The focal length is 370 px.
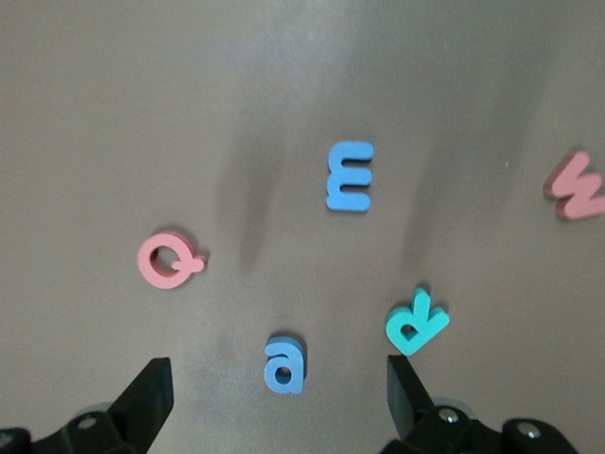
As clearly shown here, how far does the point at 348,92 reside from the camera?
0.198 metres

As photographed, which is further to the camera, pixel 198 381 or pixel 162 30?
pixel 198 381

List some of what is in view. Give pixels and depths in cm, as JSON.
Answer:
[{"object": "pink letter", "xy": [577, 186], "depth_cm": 19.4}, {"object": "brown worktop", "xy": [112, 104], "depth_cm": 20.4}]

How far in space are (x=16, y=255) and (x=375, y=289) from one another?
0.217 metres

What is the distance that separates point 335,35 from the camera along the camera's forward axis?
19.4cm

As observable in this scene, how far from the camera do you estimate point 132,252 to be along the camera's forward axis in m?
0.216

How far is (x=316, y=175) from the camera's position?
0.675ft

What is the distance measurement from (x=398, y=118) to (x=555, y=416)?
0.205 metres

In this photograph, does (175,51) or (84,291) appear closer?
(175,51)

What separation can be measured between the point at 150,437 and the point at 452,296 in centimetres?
16.8

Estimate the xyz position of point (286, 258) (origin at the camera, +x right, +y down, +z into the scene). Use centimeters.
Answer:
(-1.0, 1.8, 21.4)

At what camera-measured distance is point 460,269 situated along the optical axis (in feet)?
0.692

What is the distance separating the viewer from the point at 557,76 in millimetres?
192

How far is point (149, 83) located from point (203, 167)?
5.4cm

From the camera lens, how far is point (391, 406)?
141 mm

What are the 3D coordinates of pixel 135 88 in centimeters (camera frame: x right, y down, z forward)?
(-9.4, -7.8, 20.2)

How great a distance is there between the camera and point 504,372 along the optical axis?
0.220m
